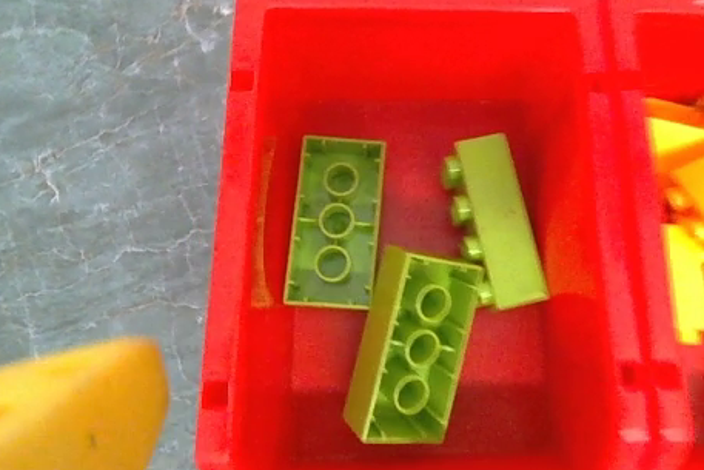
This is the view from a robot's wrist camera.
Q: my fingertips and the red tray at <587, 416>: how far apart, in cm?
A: About 11.9 cm.
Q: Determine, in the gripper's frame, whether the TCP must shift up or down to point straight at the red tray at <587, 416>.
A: To aim directly at the red tray at <587, 416>, the end effector must shift, in its own frame, down.
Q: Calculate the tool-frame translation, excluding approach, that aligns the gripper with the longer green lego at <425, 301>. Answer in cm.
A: You'd move 0.8 cm to the left and 7.3 cm down.
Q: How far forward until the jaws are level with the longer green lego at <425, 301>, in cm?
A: That'd be 10.4 cm.
